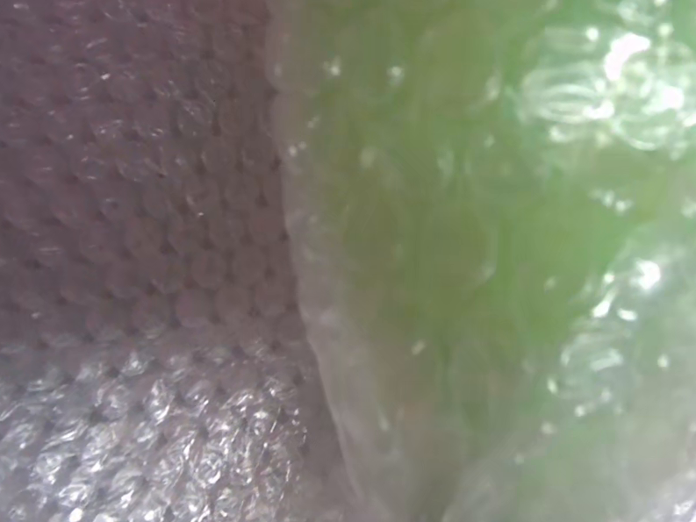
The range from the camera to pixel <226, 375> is 0.18 m.
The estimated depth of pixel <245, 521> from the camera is 0.19 m.
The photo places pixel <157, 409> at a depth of 0.18 m.
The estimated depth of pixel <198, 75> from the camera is 0.17 m.
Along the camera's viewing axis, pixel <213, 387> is 0.18 m out.
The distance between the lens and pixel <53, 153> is 0.17 m.
